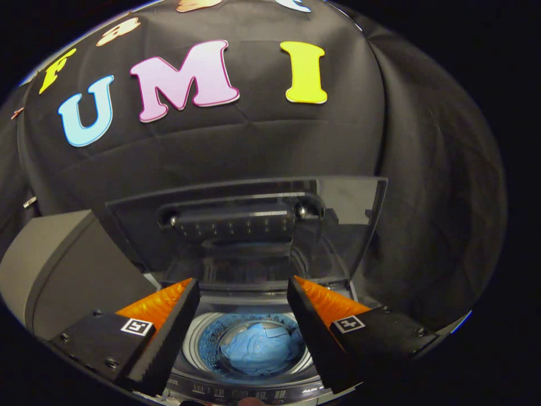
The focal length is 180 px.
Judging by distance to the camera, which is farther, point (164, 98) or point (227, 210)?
point (164, 98)

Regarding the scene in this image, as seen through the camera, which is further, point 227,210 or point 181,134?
point 181,134

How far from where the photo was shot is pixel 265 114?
581 millimetres

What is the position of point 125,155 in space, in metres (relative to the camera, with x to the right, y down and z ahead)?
(-0.552, -0.226, 0.536)

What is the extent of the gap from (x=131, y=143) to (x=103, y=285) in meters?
0.608

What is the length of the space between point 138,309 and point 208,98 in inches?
26.00

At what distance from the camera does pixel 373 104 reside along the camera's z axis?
618 mm

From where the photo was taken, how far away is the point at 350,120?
65.2cm

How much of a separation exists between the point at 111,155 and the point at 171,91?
37.9cm

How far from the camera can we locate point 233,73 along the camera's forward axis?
0.468m

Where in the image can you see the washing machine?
(245, 388)

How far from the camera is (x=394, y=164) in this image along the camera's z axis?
70.8 centimetres

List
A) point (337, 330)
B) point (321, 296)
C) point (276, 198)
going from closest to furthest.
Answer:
point (337, 330) → point (321, 296) → point (276, 198)

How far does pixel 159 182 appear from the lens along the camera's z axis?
0.638m

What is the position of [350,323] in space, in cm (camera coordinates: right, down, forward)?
(4.3, 6.6, 6.5)

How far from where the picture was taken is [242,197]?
19.1cm

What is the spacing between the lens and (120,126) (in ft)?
1.534

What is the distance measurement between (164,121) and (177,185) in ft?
0.977
